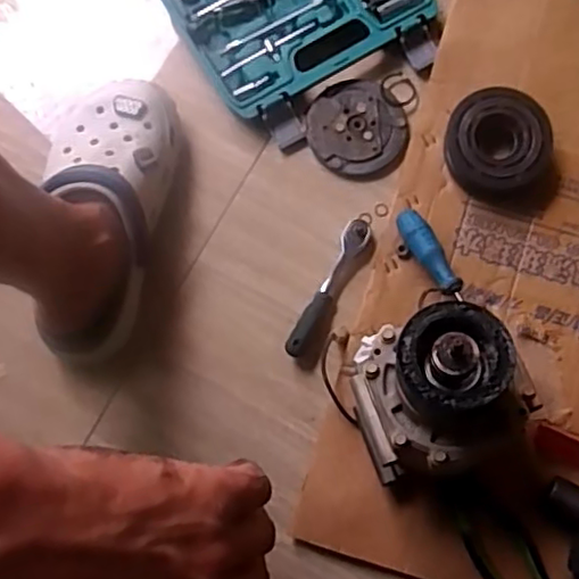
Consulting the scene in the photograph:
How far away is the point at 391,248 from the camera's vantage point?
26.36 inches

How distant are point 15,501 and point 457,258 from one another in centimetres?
53.1

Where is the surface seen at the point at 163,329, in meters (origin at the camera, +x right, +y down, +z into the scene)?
(-0.125, 0.042, 0.705)

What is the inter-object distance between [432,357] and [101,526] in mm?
312

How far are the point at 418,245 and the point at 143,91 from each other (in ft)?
1.007

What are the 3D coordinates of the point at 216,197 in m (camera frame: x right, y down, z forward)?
(-0.072, -0.092, 0.717)

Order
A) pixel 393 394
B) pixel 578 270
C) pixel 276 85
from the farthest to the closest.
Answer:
pixel 276 85
pixel 578 270
pixel 393 394

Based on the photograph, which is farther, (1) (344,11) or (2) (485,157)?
(1) (344,11)

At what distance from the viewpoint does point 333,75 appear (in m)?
0.717

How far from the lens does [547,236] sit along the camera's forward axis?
2.153 feet

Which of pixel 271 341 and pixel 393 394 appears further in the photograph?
pixel 271 341

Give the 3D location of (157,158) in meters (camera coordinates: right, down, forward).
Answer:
(-0.123, -0.123, 0.683)

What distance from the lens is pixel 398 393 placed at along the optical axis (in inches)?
20.91

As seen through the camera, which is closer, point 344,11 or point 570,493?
point 570,493

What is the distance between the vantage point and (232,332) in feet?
2.250

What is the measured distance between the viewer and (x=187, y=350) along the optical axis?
69.7 cm

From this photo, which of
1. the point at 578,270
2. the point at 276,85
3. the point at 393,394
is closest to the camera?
the point at 393,394

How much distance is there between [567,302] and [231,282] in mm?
332

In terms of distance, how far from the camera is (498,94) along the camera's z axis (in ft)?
2.149

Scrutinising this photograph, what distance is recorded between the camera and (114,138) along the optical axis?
67.4 cm

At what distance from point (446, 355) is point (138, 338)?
350mm

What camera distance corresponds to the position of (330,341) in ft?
2.139

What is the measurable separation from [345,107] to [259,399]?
1.015 feet
